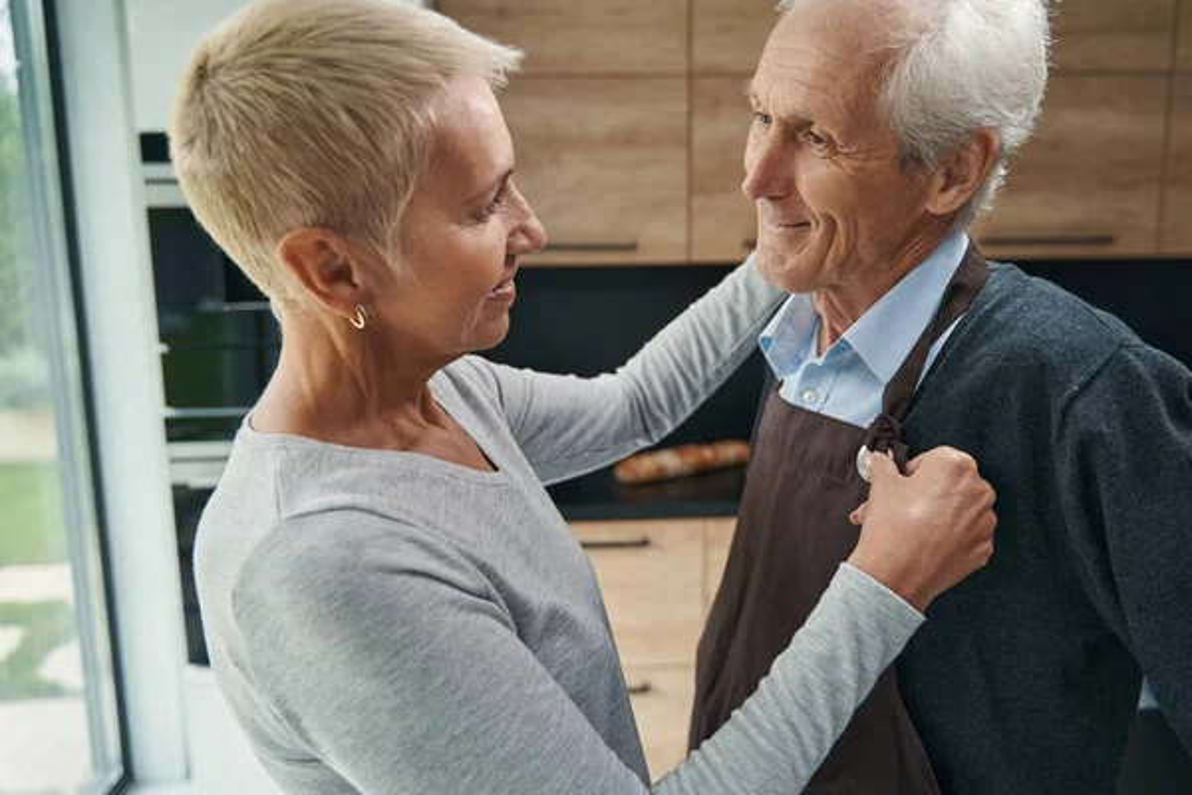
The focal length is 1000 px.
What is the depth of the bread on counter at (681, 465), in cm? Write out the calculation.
Edge pixels: (613, 472), (749, 450)
Real size ≈ 35.0 cm
Size in pixels = sqrt((749 - 613)^2 + (472 - 450)^2) = 138 px
Distance = focal length * real size / size in pixels = 1000 * 35.0 / 138 = 253.6 cm
